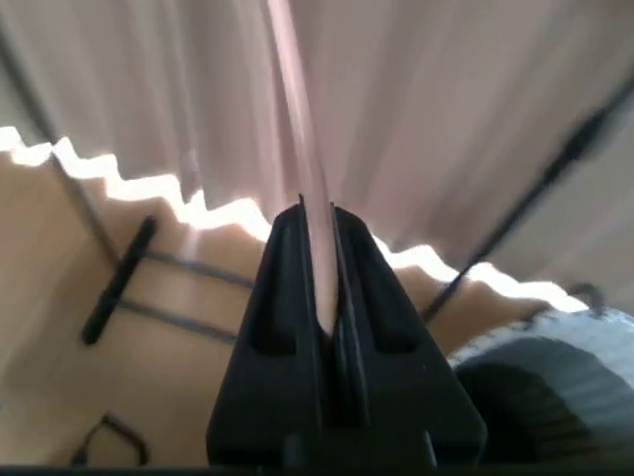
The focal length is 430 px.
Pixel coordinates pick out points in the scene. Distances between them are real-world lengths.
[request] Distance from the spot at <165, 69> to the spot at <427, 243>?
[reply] Close to 77 centimetres.
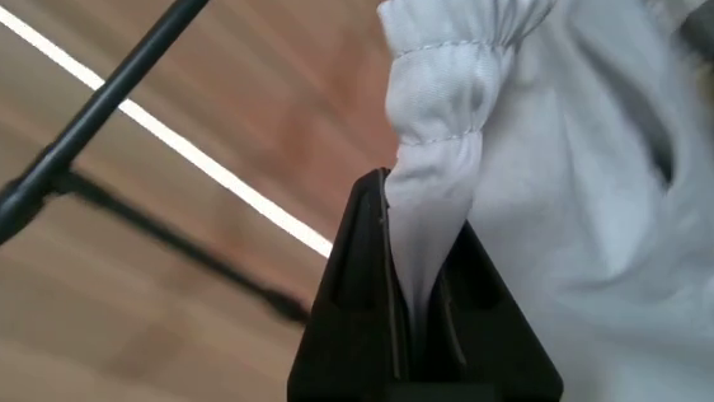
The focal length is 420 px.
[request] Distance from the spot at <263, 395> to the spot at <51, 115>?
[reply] Close to 65 centimetres.
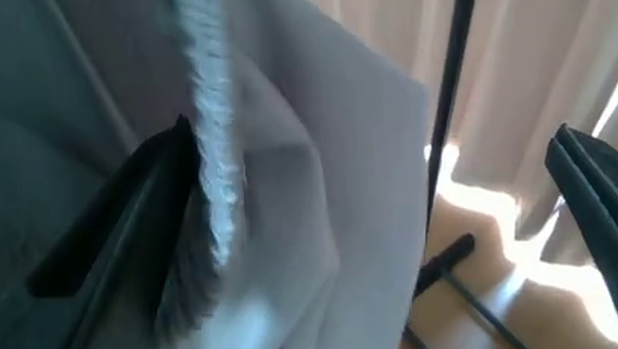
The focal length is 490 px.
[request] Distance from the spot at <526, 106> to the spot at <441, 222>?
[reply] Close to 35 centimetres.
